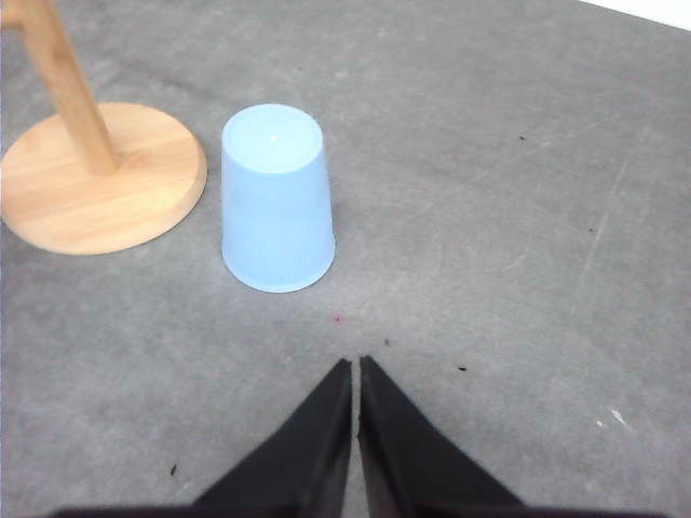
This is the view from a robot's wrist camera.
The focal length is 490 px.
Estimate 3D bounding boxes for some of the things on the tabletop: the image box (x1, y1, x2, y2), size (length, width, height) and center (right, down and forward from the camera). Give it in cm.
- light blue cup: [221, 104, 335, 292], [7.1, 6.8, 10.6], [-4.7, -3.0, 31.9] cm

